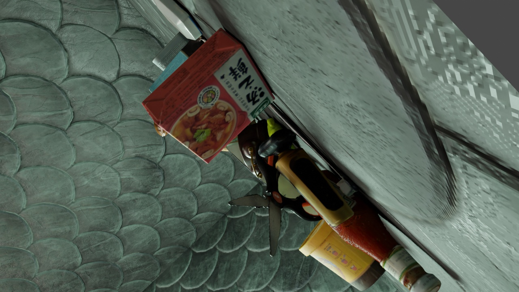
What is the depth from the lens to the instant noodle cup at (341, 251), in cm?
60.0
